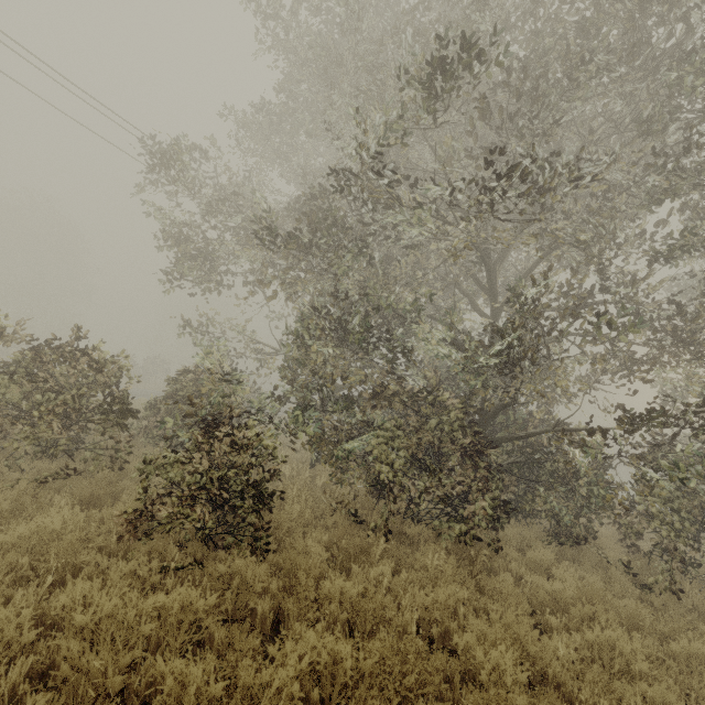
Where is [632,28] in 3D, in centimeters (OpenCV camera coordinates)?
(408, -472, 512)

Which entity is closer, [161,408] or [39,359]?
[39,359]

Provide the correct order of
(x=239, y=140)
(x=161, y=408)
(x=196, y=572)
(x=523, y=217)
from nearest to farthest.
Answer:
(x=196, y=572) < (x=523, y=217) < (x=161, y=408) < (x=239, y=140)

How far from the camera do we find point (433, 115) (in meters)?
4.67

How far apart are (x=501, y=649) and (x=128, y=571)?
434cm

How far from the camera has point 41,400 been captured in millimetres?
6707

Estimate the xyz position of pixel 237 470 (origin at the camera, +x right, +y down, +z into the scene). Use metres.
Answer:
(-1.80, 1.85, 5.51)

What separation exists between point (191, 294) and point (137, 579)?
8486 millimetres

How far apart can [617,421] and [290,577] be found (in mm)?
5401

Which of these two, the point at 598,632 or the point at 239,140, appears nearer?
the point at 598,632

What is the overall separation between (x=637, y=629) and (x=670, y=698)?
1.97 meters

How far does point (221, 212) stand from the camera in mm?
10898

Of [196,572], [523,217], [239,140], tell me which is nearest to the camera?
[196,572]

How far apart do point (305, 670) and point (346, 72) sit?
11.5 metres

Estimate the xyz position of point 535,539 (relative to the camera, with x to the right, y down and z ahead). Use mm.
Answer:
(4740, 4825, 9109)

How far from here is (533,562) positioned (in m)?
7.34

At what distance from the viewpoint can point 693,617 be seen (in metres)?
6.32

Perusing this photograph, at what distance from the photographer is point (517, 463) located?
8570mm

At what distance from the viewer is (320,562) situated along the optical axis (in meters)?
5.98

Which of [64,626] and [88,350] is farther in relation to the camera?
[88,350]

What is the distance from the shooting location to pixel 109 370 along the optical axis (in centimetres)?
720
